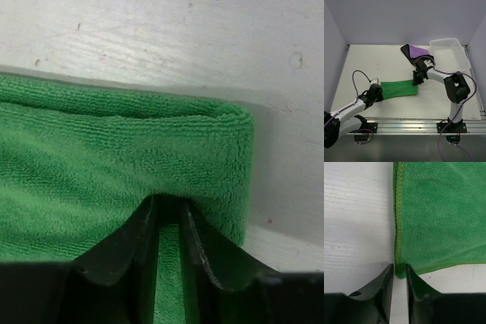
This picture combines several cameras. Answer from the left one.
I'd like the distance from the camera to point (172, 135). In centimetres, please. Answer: 12.8 centimetres.
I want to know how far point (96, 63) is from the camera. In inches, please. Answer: 5.4 inches.
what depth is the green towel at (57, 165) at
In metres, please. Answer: 0.154 metres.
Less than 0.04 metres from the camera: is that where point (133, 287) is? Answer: No.
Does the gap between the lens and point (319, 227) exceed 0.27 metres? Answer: No.
